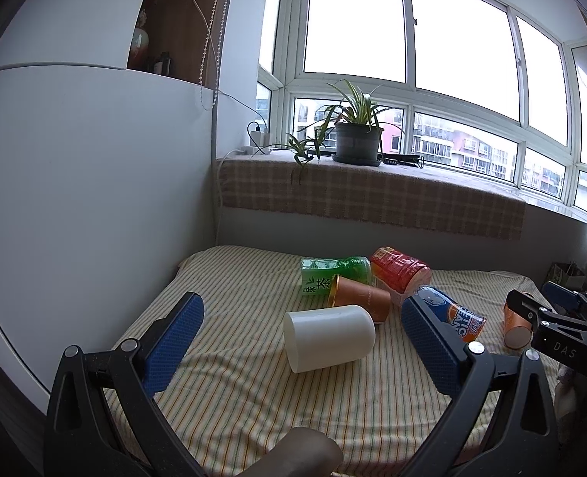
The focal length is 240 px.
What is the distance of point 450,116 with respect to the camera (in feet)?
3.295

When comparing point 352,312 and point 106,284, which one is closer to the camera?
point 352,312

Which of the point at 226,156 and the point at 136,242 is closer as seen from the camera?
the point at 136,242

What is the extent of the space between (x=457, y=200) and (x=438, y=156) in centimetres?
84.9

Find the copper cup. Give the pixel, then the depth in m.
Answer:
(358, 298), 0.306 m

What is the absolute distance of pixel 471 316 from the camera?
241 mm

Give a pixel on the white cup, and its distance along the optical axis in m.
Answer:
(329, 337), 0.231 m

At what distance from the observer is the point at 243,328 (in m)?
0.313

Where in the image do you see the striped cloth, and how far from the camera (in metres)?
(237,389), 0.221 metres

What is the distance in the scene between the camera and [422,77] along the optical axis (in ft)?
3.207

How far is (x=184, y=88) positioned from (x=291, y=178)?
342 millimetres

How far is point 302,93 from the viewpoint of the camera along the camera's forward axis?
1.122 metres

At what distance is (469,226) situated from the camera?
51.9cm

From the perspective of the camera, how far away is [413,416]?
180mm

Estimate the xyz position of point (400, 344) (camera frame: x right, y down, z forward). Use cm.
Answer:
(15.0, 15.1, 28.8)

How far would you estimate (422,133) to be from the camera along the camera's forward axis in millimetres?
1111

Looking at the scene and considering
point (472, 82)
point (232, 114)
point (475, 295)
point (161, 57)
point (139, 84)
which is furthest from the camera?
point (472, 82)

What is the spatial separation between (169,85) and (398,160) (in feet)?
2.724

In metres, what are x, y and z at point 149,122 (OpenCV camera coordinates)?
(-0.270, -0.211, 0.344)

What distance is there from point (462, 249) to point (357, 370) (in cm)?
50.6
